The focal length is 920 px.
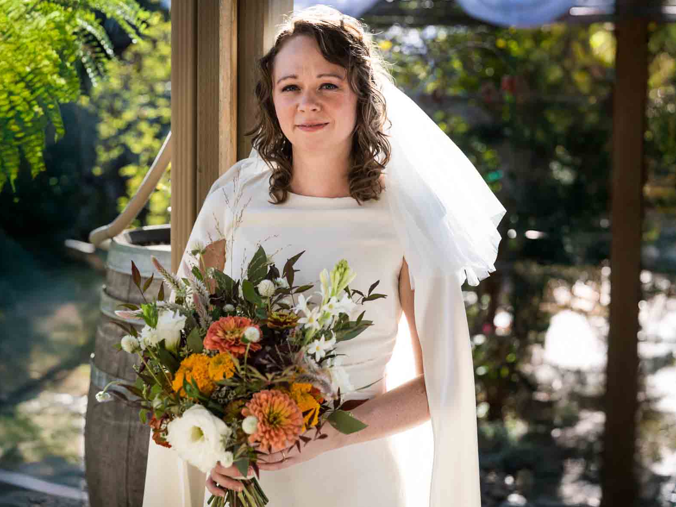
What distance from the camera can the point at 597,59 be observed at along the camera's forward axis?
18.3 feet

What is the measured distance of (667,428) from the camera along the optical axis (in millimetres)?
5145

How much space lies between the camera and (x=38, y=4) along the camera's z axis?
8.68 ft

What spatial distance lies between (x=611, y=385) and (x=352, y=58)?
3652 mm

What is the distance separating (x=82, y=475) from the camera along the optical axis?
435cm

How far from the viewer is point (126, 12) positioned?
8.97 ft

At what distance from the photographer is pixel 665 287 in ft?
18.1

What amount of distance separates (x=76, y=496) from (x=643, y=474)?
2759mm

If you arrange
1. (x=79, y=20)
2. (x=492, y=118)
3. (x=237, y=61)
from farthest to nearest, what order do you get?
(x=492, y=118) → (x=79, y=20) → (x=237, y=61)

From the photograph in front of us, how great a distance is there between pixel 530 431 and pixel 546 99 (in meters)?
1.92

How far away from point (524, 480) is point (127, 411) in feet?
7.84

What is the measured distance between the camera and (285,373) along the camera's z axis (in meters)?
1.39

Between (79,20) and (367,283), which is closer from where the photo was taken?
(367,283)

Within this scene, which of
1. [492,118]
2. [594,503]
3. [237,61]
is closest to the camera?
[237,61]

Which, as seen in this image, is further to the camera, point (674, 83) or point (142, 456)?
point (674, 83)

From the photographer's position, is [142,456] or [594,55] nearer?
[142,456]

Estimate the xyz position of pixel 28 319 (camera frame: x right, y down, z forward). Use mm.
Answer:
(-2063, 439, 6075)

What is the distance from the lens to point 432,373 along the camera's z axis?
5.37 feet

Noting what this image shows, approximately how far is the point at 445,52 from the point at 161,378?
13.6 feet

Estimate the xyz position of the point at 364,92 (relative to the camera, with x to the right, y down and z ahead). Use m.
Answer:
(0.05, -0.29, 1.66)

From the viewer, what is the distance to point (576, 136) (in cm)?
549

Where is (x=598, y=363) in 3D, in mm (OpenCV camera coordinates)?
(1547, 652, 5504)

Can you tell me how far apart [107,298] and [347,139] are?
1.49 metres
